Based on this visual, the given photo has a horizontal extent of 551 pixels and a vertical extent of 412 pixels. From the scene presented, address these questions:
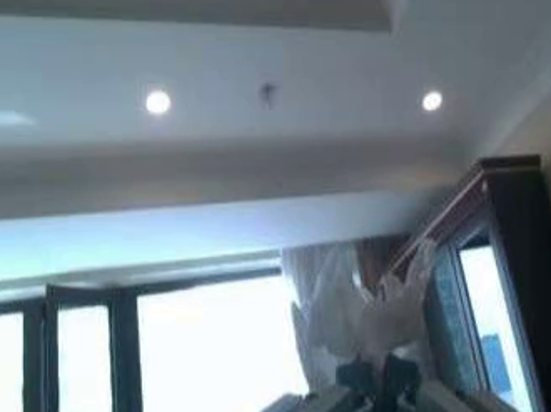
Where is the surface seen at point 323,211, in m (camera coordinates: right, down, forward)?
(0.322, 0.023, 3.601)

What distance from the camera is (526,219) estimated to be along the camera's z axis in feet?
9.30

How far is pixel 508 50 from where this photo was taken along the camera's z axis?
9.686 feet

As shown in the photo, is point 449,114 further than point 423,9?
Yes

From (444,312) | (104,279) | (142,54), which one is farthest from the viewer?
(104,279)

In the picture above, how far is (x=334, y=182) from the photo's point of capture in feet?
11.28

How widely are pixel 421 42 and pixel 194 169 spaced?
1389mm

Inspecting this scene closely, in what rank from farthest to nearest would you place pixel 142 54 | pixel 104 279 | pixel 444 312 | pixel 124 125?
pixel 104 279
pixel 444 312
pixel 124 125
pixel 142 54

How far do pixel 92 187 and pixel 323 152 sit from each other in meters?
1.36

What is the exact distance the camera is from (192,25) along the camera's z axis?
2384 millimetres

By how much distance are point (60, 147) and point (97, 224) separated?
373 mm

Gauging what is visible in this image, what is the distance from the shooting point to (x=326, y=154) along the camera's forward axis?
3.47m

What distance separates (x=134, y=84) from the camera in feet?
8.68

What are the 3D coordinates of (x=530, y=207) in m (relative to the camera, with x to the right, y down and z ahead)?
(1.409, 0.006, 2.865)

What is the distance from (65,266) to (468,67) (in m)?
2.61

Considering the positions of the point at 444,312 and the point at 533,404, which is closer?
the point at 533,404

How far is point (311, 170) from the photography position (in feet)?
11.22

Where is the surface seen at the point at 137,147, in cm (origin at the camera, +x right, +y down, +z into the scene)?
(-74.2, -24.2, 307.6)

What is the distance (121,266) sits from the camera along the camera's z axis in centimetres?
368.3

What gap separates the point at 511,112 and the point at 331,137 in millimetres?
1149

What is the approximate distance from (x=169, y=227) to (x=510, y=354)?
2014 mm

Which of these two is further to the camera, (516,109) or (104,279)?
(104,279)

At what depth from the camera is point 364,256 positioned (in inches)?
172.05
